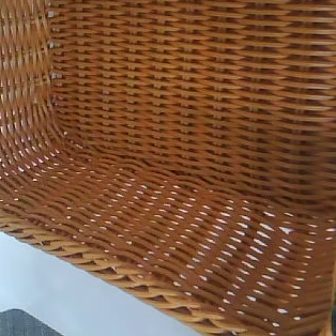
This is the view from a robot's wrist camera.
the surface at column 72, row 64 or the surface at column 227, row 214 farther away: the surface at column 72, row 64
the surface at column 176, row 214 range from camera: 0.306 m
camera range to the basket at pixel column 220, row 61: 0.299 m
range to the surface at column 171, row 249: 0.277 m
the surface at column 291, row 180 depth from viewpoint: 0.289 m
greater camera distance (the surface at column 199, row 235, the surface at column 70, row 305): the surface at column 70, row 305
